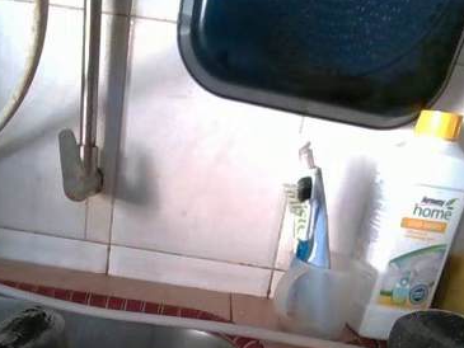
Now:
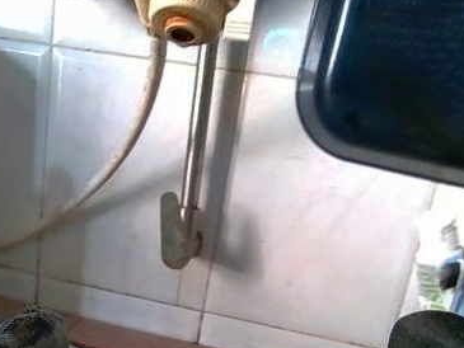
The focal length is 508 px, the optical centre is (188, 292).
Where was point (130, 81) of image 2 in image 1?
[21, 25]
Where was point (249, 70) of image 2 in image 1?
[134, 14]
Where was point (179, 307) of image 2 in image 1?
[88, 242]
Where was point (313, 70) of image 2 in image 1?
[189, 14]
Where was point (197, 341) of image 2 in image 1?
[106, 271]
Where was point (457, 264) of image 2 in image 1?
[308, 178]
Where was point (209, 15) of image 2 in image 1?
out of view
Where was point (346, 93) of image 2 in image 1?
[217, 35]
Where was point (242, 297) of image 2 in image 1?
[143, 229]
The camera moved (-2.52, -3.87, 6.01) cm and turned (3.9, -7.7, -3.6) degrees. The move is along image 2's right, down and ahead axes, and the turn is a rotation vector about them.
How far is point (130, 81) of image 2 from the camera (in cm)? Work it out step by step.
In image 1: (21, 25)
Lens distortion: small
With the camera's turn undone = (21, 25) rotated by (-3.9, 7.7, 3.6) degrees = (113, 68)
Shift in x = 113 - 130 = -17 px
Pixels from centre = 113 - 188 = -75 px
Depth = (focal length * move right - pixels from centre * move ahead) / shift = (508 * (-2.52) - (-75) * 6.01) / (-17) = (-1280.16 - (-450.75)) / (-17) = -829.41 / (-17) = 48.8 cm
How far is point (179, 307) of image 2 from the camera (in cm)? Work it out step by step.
In image 1: (88, 242)
Lens distortion: small
With the camera's turn undone = (88, 242) rotated by (-3.9, 7.7, 3.6) degrees = (160, 273)
Shift in y = 273 - 307 = -34 px
Pixels from centre = 273 - 292 = -19 px
Depth = (focal length * move down - pixels from centre * move ahead) / shift = (508 * (-3.87) - (-19) * 6.01) / (-34) = (-1965.96 - (-114.19)) / (-34) = -1851.77 / (-34) = 54.5 cm
